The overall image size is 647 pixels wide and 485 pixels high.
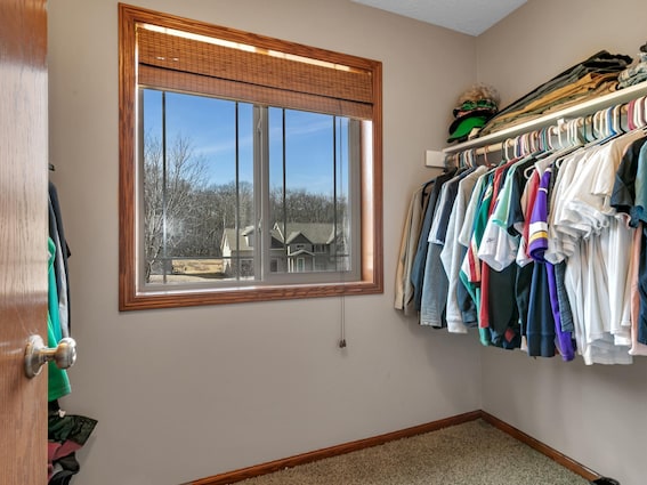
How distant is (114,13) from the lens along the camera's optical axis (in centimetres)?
160

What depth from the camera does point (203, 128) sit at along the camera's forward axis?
1934mm

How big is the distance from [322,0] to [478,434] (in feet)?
8.40

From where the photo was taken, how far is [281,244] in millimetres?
2088

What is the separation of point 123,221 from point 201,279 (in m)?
0.47

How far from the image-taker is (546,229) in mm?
1396

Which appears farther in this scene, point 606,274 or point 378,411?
point 378,411

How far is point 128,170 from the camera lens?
5.31 feet

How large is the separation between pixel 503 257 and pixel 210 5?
5.64 ft

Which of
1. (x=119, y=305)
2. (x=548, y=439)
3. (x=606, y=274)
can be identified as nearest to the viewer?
(x=606, y=274)

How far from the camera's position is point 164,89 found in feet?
5.56

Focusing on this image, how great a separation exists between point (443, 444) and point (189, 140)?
2109mm

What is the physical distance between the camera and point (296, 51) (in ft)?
6.41

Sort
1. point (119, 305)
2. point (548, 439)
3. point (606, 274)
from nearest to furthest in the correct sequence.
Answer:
point (606, 274) → point (119, 305) → point (548, 439)

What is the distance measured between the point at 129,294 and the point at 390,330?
1.37 metres

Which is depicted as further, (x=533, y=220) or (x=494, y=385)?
(x=494, y=385)

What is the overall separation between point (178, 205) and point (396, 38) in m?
1.55

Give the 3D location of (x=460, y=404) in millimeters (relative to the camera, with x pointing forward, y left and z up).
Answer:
(2396, -839, -998)

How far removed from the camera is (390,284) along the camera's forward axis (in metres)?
2.20

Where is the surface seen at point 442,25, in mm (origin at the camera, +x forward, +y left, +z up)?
(2344, -712, 1307)

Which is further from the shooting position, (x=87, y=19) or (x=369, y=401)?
(x=369, y=401)

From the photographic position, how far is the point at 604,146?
138cm

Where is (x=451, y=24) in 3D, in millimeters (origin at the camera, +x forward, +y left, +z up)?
(2335, -763, 1308)
